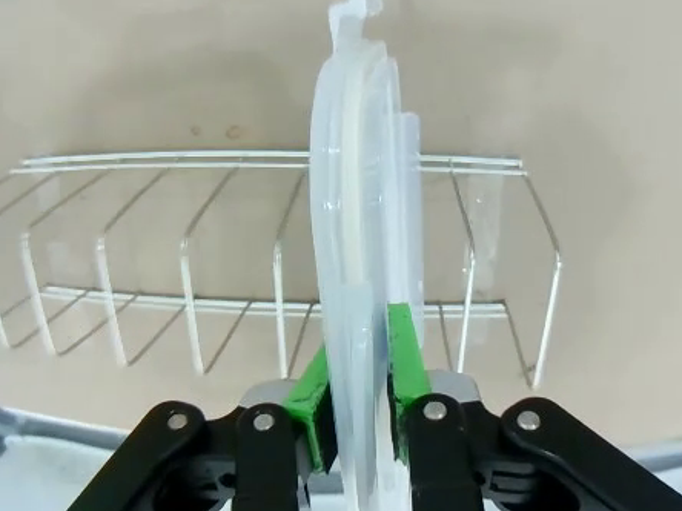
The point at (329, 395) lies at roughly 5.0 inches from the camera.
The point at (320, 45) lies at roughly 10.5 inches from the camera.
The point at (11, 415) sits 70.7 inches from the camera.
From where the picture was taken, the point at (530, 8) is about 9.6 inches away.
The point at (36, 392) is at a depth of 15.3 inches.
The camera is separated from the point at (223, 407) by 14.2 inches.
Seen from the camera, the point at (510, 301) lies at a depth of 11.8 inches.
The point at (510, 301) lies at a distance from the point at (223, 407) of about 7.8 inches.
